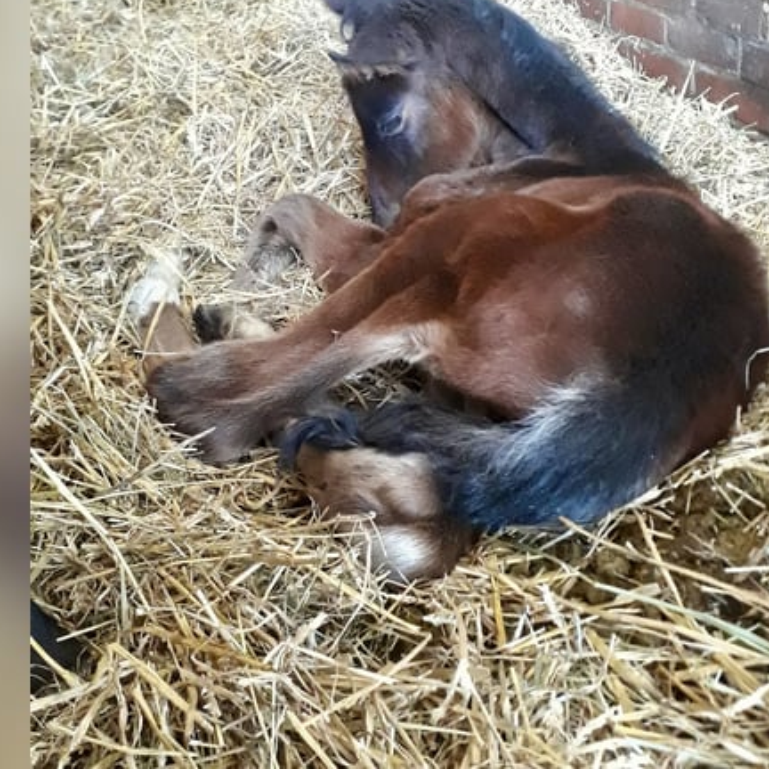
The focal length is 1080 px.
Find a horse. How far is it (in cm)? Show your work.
Location: (474, 299)
Opposite edges: (191, 438), (688, 187)
Size in pixels = √((688 - 191)² + (438 - 187)²) = 557 px
True size ≈ 65.0 cm
Depth = focal length · true size / size in pixels = 1080 · 65.0 / 557 = 126.0 cm
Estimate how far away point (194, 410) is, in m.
1.32
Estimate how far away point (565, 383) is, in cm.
114.5
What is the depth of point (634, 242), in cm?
124.1
